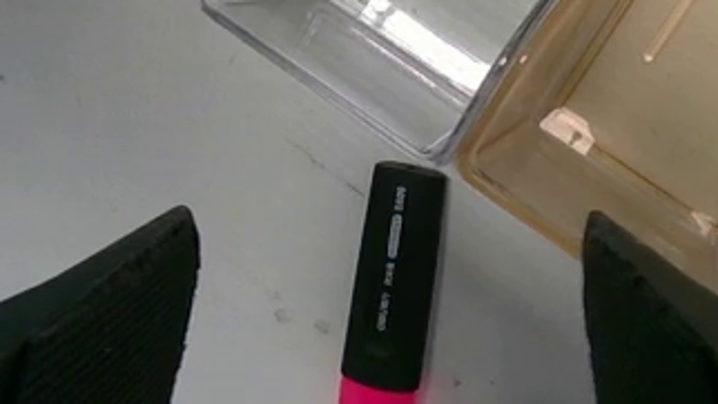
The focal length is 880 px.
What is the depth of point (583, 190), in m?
0.271
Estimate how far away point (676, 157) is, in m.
0.260
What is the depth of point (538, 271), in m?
0.280
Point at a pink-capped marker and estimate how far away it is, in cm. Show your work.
Position in the image: (386, 342)
Edges: (352, 313), (429, 325)
Span in pixels = sqrt((429 - 352)^2 + (325 - 313)^2) = 78 px
True span ≈ 2.6 cm
Depth = focal length * true span / span in pixels = 880 * 2.6 / 78 = 29.3 cm
